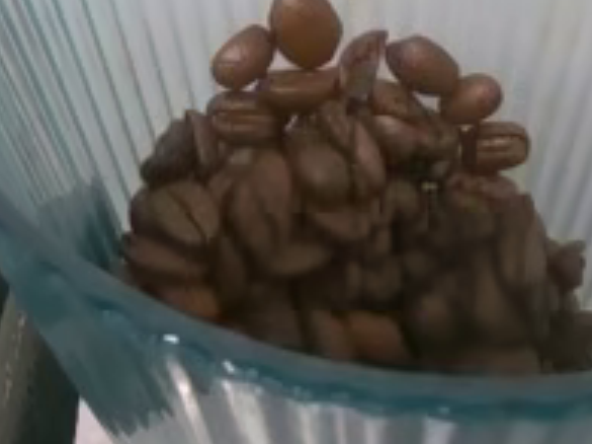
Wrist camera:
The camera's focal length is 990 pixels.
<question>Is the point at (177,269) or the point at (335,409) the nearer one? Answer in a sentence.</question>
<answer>The closer one is the point at (335,409).</answer>
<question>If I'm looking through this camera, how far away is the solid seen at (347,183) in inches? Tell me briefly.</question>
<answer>Maybe 4.9 inches.</answer>
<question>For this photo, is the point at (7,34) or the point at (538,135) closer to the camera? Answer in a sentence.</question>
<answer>Pretty sure it's the point at (7,34).</answer>
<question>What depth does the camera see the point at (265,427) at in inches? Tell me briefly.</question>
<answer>Estimated at 2.7 inches.</answer>
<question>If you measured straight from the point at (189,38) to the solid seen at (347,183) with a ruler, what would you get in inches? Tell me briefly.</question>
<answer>Around 1.1 inches, point to point.</answer>
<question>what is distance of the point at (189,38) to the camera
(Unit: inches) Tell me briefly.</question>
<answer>Maybe 5.1 inches.</answer>
